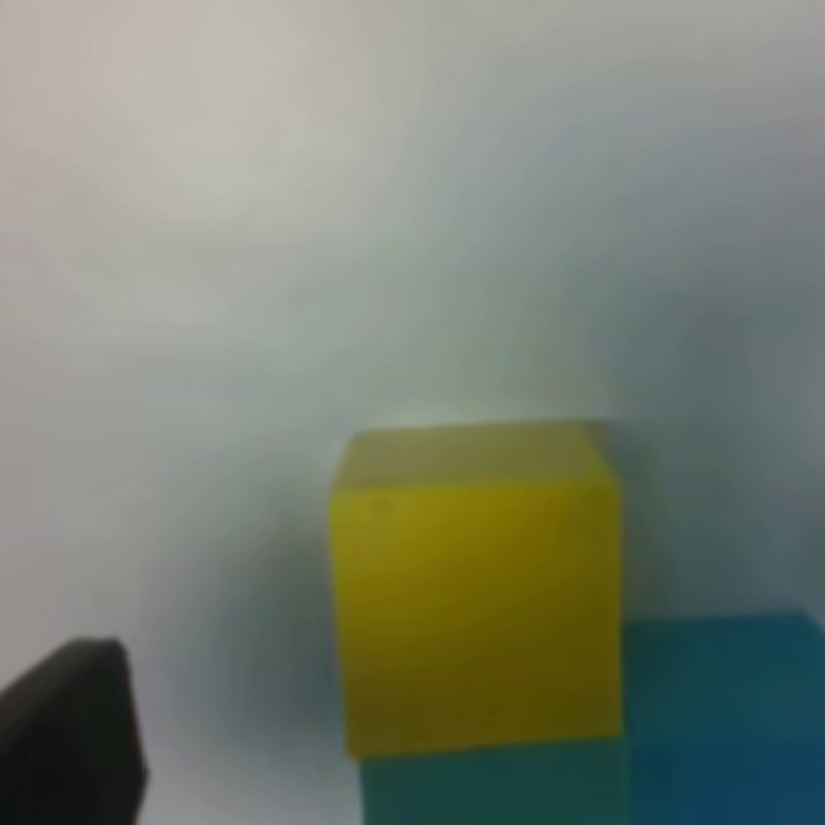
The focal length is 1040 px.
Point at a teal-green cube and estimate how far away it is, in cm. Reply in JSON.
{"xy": [571, 782], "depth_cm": 15.3}
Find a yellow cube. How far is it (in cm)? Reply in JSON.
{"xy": [476, 533], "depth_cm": 14.2}
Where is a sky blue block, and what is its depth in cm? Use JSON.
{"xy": [755, 729], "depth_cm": 15.6}
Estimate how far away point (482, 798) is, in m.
0.153
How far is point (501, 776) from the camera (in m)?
0.152
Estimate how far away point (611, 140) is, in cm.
16.9
